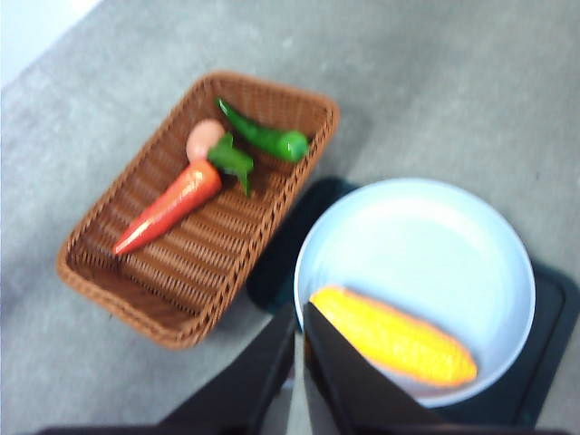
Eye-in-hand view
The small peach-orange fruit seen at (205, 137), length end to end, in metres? About 0.056 metres.
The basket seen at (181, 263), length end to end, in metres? About 0.291 metres.
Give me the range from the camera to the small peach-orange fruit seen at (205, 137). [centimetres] Its depth is about 45.9 centimetres.
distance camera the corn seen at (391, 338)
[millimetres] Roughly 323 millimetres.
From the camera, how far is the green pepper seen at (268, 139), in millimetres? Its depth is about 443 millimetres.
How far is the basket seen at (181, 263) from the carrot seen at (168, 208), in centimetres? About 6.0 centimetres.
